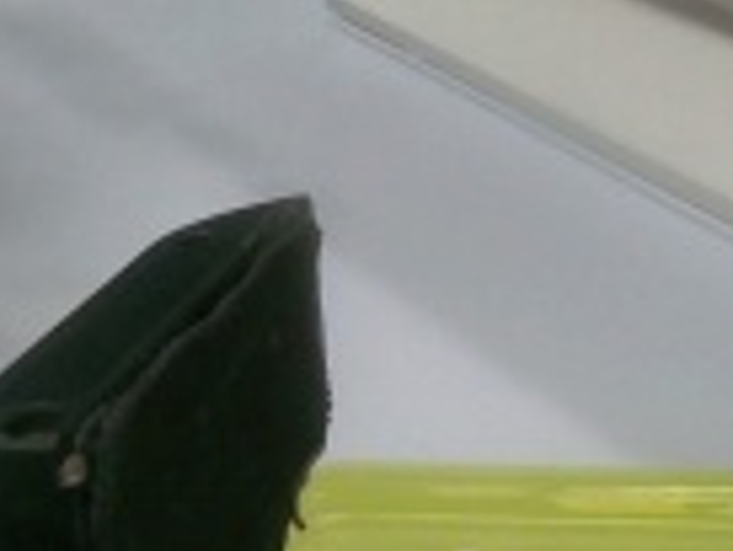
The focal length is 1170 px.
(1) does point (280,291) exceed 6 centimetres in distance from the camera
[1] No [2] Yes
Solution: [2] Yes
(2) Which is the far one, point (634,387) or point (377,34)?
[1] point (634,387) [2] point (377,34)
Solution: [2] point (377,34)
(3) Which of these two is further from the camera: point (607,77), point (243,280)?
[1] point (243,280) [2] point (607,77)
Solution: [2] point (607,77)
